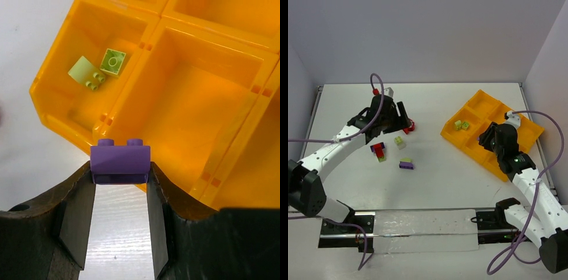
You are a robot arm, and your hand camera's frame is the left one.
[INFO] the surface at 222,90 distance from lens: 28.1 centimeters.
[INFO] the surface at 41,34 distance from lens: 39.0 centimeters.
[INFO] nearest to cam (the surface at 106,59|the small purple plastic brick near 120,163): The small purple plastic brick near 120,163.
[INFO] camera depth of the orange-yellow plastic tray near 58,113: 33.1 centimeters.
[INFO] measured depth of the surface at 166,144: 29.4 centimeters.
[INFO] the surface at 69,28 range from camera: 27.8 centimeters.
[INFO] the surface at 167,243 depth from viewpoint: 6.5 centimeters.
